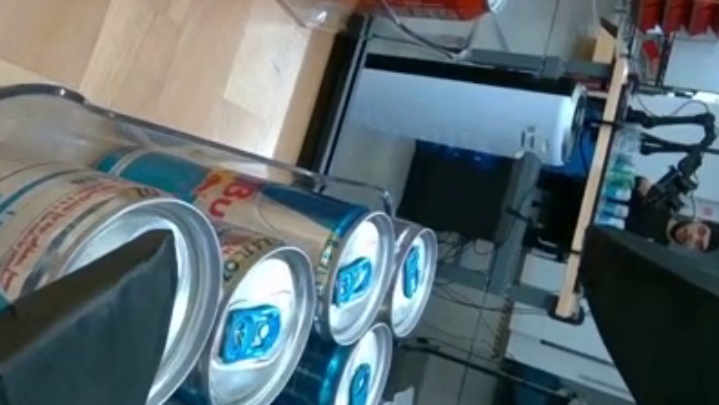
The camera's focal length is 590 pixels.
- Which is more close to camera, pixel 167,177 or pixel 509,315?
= pixel 167,177
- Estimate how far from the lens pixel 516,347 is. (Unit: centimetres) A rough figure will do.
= 420
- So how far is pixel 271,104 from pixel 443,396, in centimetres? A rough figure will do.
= 353
